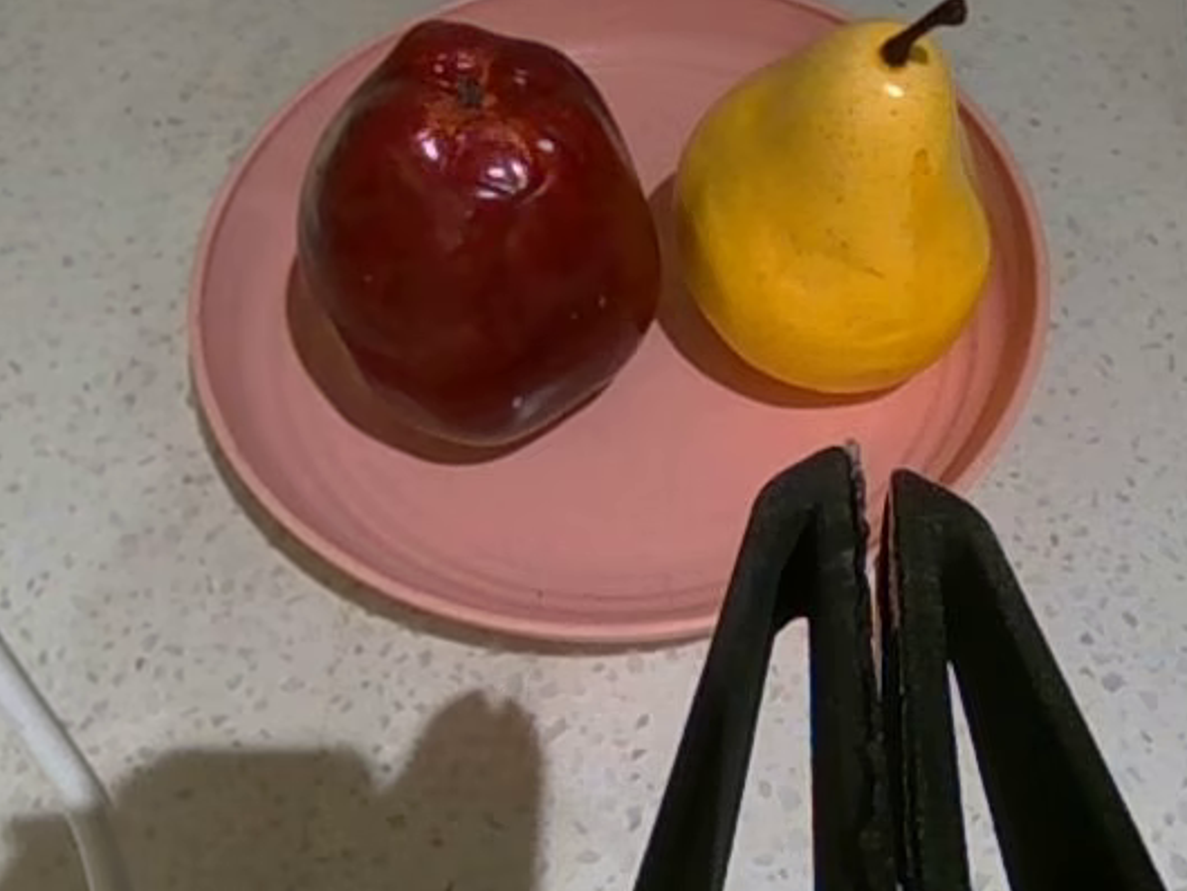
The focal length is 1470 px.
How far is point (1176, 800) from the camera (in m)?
0.298
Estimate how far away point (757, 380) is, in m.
0.333
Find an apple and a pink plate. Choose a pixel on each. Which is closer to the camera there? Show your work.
Apple: pixel (474, 207), depth ≈ 26.6 cm
Pink plate: pixel (564, 537), depth ≈ 31.5 cm
Comparison: 26.6 < 31.5
Closer to the camera: apple
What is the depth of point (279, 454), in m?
0.314
